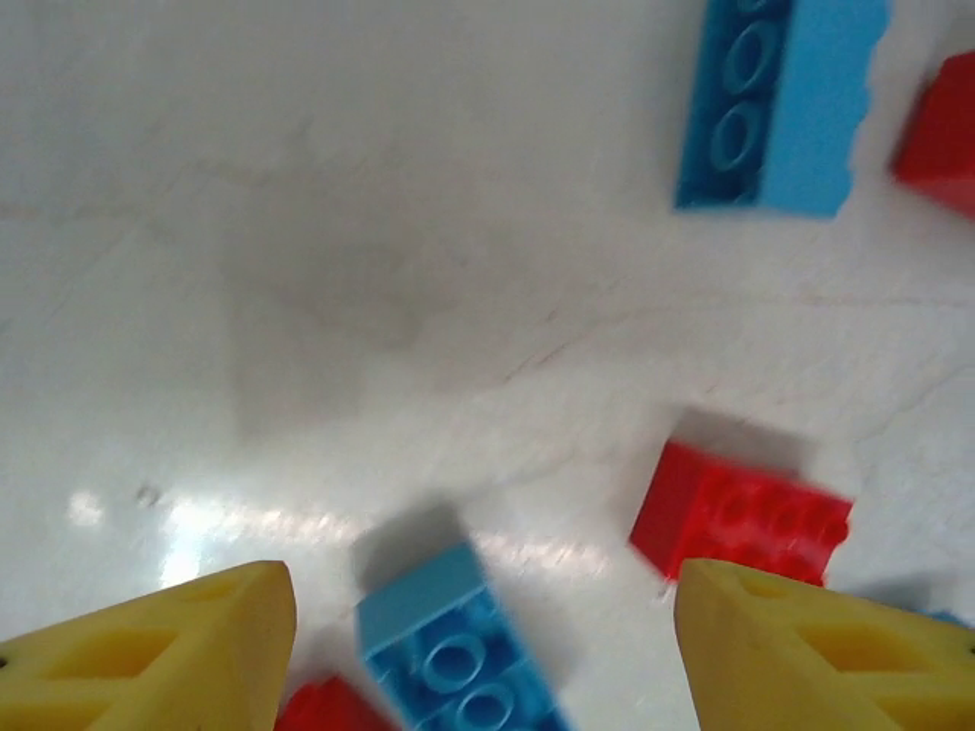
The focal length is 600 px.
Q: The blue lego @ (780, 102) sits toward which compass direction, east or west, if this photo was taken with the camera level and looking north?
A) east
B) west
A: A) east
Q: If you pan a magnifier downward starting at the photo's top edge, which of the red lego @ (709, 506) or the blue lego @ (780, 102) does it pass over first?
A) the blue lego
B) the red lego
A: A) the blue lego
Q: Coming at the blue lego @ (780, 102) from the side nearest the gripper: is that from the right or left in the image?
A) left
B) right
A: A) left
